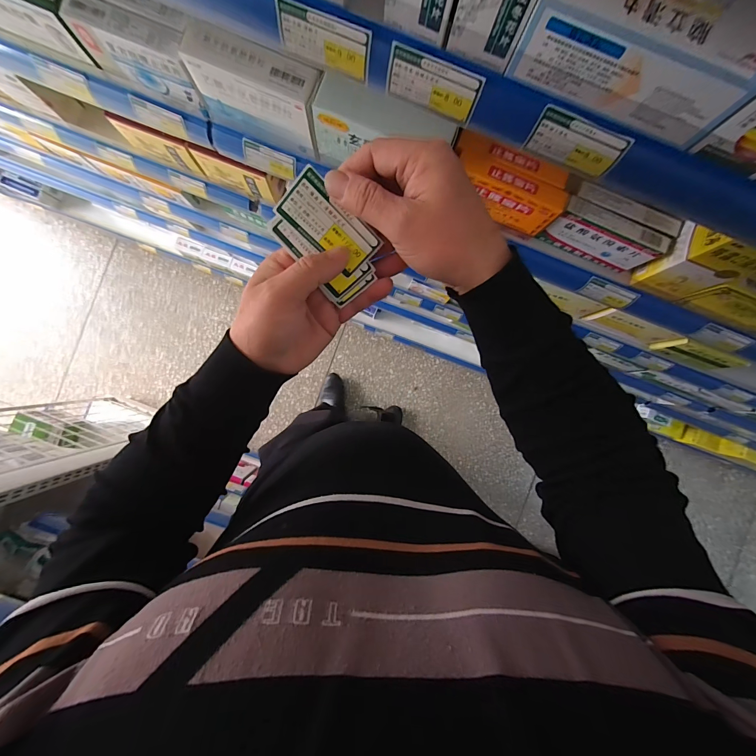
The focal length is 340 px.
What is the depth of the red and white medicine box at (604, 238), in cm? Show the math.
Endpoints: (538, 237), (671, 243)
True size ≈ 16.3 cm
Apparent size = √((671 - 538)² + (243 - 237)²) = 133 px
Depth = focal length × true size / apparent size = 340 × 16.3 / 133 = 41.7 cm
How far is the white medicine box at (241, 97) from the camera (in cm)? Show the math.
Endpoints: (190, 18), (314, 159)
True size ≈ 21.3 cm
Apparent size = √((314 - 190)² + (159 - 18)²) = 188 px
Depth = focal length × true size / apparent size = 340 × 21.3 / 188 = 38.5 cm
